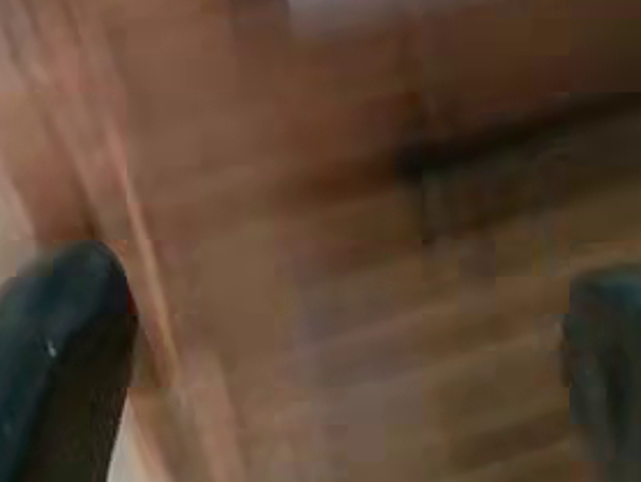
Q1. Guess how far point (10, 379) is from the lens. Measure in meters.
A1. 0.069 m

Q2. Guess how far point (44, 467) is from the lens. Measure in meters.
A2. 0.069 m

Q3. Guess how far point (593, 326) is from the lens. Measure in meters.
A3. 0.096 m

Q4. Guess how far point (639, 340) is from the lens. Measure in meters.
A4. 0.086 m

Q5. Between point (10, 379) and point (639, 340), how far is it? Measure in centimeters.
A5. 5.4 cm

